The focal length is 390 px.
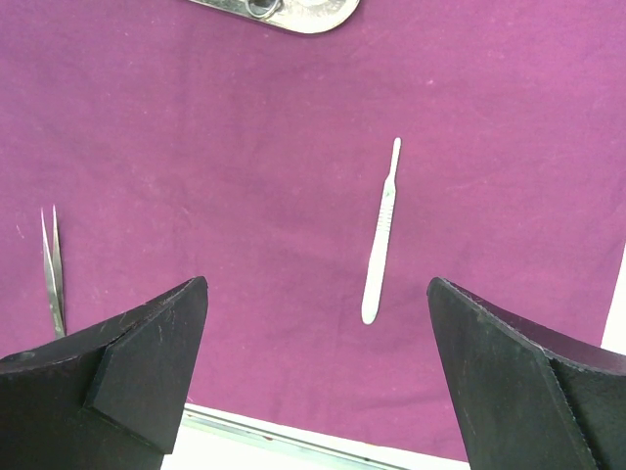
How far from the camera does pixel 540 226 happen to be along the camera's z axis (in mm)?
255

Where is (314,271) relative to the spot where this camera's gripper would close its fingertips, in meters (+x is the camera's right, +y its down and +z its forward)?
(-0.004, 0.005, 0.143)

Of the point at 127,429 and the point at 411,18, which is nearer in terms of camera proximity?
the point at 127,429

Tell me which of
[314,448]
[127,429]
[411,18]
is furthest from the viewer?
[314,448]

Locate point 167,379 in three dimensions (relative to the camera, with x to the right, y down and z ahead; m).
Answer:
(-0.044, 0.040, 0.111)

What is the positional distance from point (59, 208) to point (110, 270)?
2.73 inches

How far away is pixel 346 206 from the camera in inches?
10.97

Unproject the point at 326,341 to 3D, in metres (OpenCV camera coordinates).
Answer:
(0.004, 0.078, 0.301)

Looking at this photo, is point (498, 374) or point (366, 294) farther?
point (366, 294)

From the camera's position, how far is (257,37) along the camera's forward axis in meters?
0.270

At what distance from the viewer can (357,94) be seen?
26.3 cm

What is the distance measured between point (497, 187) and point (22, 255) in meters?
0.401

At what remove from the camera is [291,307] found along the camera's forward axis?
30.2cm

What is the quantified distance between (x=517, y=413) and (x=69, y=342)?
0.100 m

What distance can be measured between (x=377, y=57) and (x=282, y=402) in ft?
0.900

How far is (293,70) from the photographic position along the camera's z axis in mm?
269

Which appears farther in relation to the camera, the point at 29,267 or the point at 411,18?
the point at 29,267

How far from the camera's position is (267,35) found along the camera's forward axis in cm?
26.8

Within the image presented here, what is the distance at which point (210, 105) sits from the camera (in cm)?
28.5

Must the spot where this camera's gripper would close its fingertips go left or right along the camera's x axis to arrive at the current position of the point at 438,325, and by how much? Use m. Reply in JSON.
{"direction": "right", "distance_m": 0.044}

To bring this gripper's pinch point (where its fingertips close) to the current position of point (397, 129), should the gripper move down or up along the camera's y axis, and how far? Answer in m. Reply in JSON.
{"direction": "up", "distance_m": 0.094}

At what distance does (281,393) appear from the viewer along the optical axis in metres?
0.318

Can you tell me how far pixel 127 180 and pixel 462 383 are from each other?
0.292m

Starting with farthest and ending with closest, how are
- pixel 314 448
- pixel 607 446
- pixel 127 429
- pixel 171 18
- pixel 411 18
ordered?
pixel 314 448 > pixel 171 18 > pixel 411 18 > pixel 127 429 > pixel 607 446

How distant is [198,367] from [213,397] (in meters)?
0.030

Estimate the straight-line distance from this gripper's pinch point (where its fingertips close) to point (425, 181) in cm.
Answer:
14.9

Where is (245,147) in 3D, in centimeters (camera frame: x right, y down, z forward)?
(-5.6, -7.0, 28.5)
